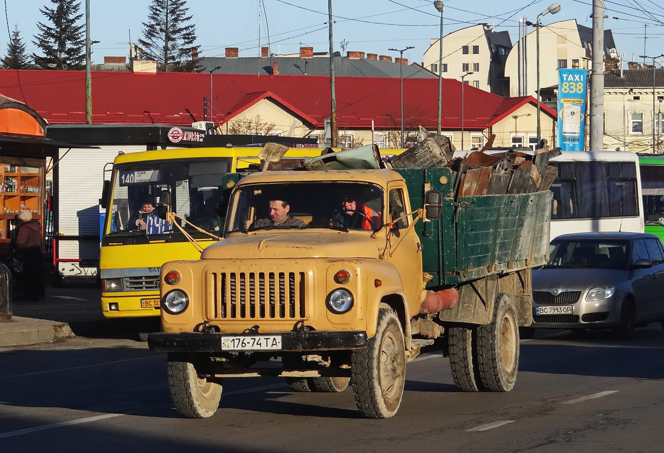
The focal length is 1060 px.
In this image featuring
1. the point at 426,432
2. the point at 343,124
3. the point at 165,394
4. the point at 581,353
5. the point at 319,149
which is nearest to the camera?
the point at 426,432

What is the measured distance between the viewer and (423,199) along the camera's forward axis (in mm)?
9773

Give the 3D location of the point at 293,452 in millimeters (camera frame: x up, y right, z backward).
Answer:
(-1543, -263, -7203)

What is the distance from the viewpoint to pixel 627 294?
1656 cm

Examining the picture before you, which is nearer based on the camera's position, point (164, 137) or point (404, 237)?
point (404, 237)

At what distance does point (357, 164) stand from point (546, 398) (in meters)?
2.86

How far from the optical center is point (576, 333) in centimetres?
1812

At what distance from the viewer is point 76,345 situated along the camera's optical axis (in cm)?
1594

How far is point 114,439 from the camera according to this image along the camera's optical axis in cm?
786

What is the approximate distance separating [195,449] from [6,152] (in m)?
16.0

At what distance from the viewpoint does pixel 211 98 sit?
72438 mm

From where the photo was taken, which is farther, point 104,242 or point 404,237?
point 104,242

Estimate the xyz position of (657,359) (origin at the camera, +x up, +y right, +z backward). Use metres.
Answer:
(-1.71, 4.18, -13.57)

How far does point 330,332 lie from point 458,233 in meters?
2.31

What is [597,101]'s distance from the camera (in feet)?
83.5

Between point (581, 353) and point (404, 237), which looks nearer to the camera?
point (404, 237)

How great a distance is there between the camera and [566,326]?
16266 mm

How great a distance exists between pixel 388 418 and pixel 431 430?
1.83ft

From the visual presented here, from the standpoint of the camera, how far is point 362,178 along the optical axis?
29.7 feet

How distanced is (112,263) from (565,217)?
14.8m

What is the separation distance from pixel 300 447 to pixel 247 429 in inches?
36.7

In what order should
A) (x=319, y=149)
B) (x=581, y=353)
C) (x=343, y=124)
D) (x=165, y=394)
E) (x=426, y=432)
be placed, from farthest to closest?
(x=343, y=124) > (x=319, y=149) > (x=581, y=353) > (x=165, y=394) > (x=426, y=432)

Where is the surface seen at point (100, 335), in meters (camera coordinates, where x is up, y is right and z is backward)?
(-1.83, -3.88, -17.70)
